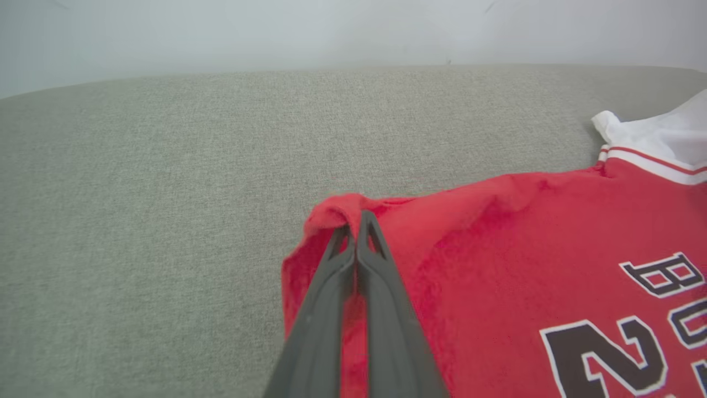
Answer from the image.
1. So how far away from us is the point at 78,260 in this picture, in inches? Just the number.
5.9
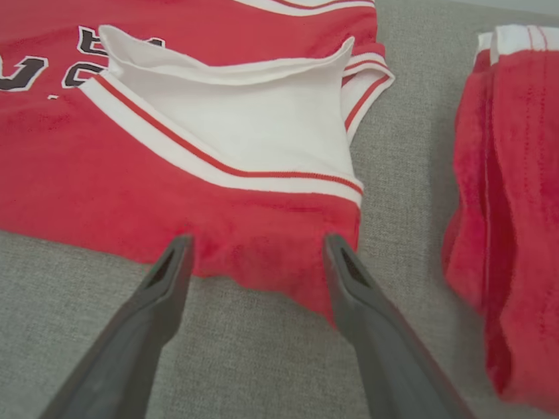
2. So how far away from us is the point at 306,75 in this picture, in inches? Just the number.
6.7
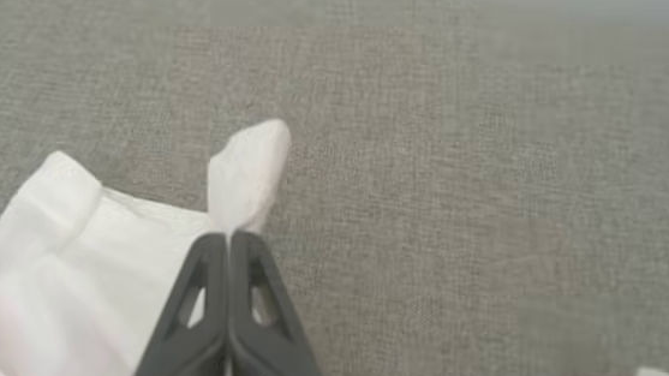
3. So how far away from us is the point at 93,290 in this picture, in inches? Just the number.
5.7
